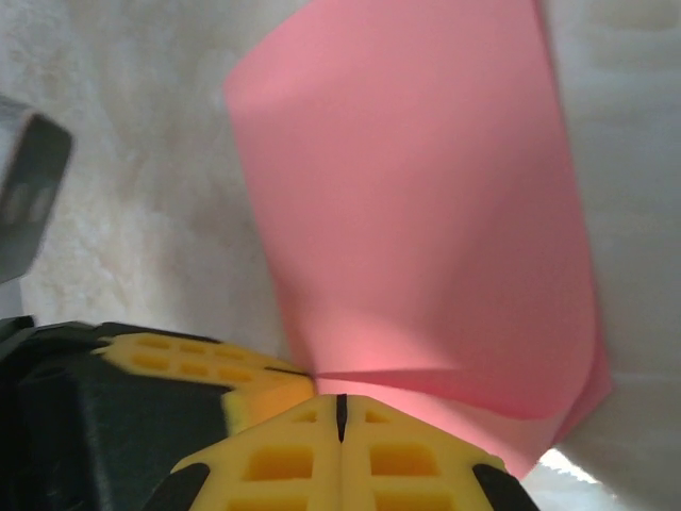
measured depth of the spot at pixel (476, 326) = 10.0cm
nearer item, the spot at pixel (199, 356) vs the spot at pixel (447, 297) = the spot at pixel (447, 297)
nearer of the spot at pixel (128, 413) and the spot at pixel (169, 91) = the spot at pixel (128, 413)
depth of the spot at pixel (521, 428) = 9.5cm
